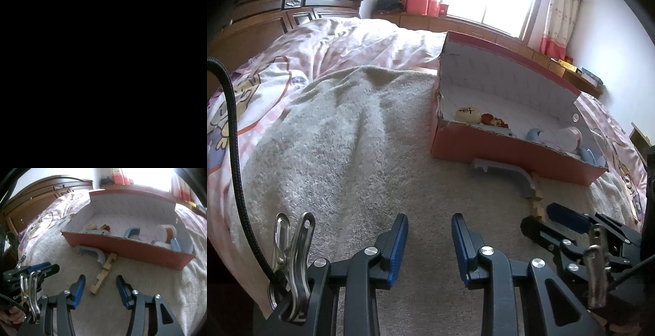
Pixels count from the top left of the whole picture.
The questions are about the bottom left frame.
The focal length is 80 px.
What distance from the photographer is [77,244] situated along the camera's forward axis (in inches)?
6.54

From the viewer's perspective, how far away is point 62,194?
0.768 m

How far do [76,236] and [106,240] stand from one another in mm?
62

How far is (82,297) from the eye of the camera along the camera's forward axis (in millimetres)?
116

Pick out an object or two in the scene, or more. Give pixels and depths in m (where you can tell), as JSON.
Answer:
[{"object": "red cardboard box", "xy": [129, 248], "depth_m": 0.113}, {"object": "dark wooden headboard", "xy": [38, 200]}]

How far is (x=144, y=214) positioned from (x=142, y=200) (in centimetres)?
5.0

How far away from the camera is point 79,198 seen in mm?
550

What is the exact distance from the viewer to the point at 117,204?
0.205 metres

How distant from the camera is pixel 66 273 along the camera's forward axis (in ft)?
0.488

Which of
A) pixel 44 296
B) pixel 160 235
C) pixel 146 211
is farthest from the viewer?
pixel 146 211

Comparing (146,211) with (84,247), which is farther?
(146,211)

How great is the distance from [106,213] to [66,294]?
0.266m

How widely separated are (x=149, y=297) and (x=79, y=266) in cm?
13.0

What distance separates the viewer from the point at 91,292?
11.9 centimetres

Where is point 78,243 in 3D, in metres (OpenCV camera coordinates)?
(-0.045, -0.028, 0.162)

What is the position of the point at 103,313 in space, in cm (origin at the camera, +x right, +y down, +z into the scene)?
(0.4, 8.4, 9.6)

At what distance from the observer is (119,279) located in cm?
10.4

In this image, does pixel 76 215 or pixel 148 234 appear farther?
pixel 76 215
